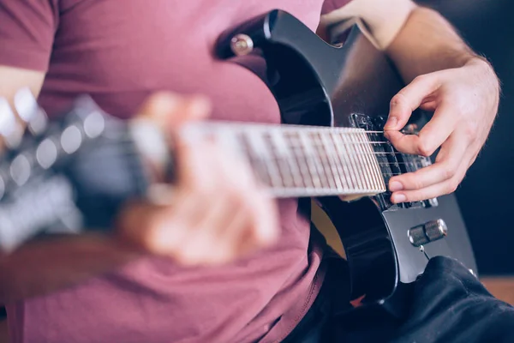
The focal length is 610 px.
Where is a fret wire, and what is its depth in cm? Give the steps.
Location: (332, 162)
Opposite edges: (324, 135), (341, 189)
Apparent span = sqrt((341 - 324)**2 + (189 - 135)**2) = 57 px
Physical span ~ 5.0 cm
Distance = focal length * physical span / apparent span = 610 * 5.0 / 57 = 53.5 cm
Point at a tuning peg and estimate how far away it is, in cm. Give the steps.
Location: (30, 111)
Opposite edges: (19, 90), (41, 132)
Apparent span = sqrt((41 - 19)**2 + (132 - 90)**2) = 47 px
Physical span ~ 2.8 cm
Distance = focal length * physical span / apparent span = 610 * 2.8 / 47 = 36.3 cm
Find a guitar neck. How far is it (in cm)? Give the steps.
Location: (303, 157)
Opposite edges: (187, 133), (382, 176)
Apparent span = sqrt((382 - 187)**2 + (176 - 133)**2) = 200 px
Physical span ~ 15.5 cm
Distance = focal length * physical span / apparent span = 610 * 15.5 / 200 = 47.3 cm
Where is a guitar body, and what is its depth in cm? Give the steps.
Location: (354, 105)
Opposite edges: (279, 10), (418, 275)
Apparent span = sqrt((418 - 279)**2 + (275 - 10)**2) = 299 px
Physical span ~ 30.4 cm
Distance = focal length * physical span / apparent span = 610 * 30.4 / 299 = 62.0 cm
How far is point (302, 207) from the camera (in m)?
0.637
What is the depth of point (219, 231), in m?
0.362
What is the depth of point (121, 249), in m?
0.349
